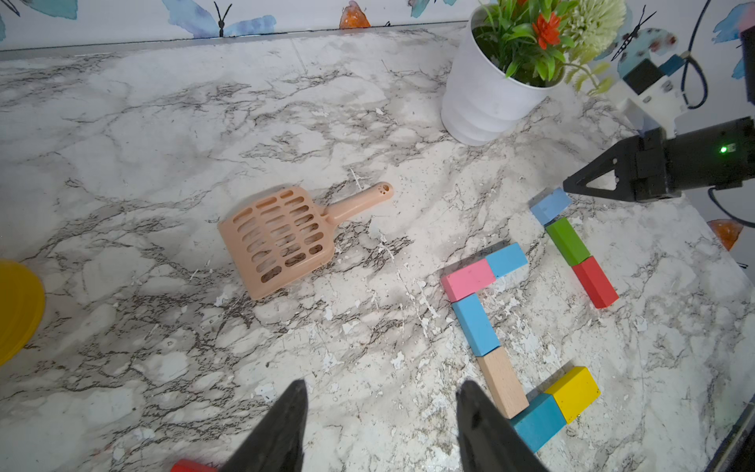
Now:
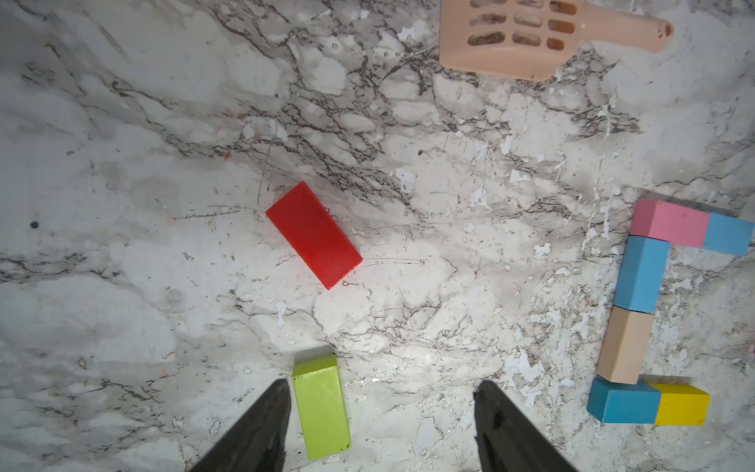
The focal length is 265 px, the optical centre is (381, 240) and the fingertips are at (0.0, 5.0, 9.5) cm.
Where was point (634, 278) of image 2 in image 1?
[470, 332]
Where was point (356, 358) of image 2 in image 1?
out of view
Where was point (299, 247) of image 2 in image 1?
out of view
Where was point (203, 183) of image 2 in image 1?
out of view
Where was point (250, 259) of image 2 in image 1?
out of view
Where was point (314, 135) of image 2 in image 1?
[177, 414]
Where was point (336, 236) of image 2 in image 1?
out of view
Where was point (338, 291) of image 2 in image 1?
out of view
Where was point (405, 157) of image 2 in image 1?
[257, 377]
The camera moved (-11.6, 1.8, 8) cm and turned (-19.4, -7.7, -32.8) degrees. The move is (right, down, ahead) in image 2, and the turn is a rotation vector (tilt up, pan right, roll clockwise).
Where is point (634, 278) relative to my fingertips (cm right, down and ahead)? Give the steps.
Match in image 1: (470, 332)
Lens distortion: small
With the camera's turn undone = (470, 332) rotated by (19.4, 7.7, 32.8) degrees = (462, 286)
Parallax in x = 462 - 634 = -172 px
Pixels from centre = 462 - 381 = 81 px
Depth = (focal length × move right - pixels from centre × move ahead) / parallax = (265 × (-11.6) - 81 × 8) / (-172) = (-3074 - 648) / (-172) = -3722 / (-172) = 21.6 cm
Right of the camera ≈ 20.7 cm
Down from the camera ≈ 2.9 cm
From the fingertips = (right, down, depth) - fingertips = (20.7, 2.9, 21.6) - (0.0, 5.0, 9.5) = (20.7, -2.1, 12.1) cm
Is that point where the fingertips would close? no
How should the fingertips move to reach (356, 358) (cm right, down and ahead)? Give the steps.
Match in image 1: out of view, so can't triangulate
Estimated depth ≈ 19.8 cm
Right of the camera ≈ -1.8 cm
Down from the camera ≈ 8.3 cm
From the fingertips = (right, down, depth) - fingertips = (-1.8, 8.3, 19.8) - (0.0, 5.0, 9.5) = (-1.8, 3.3, 10.3) cm
Is that point where the fingertips would close? no
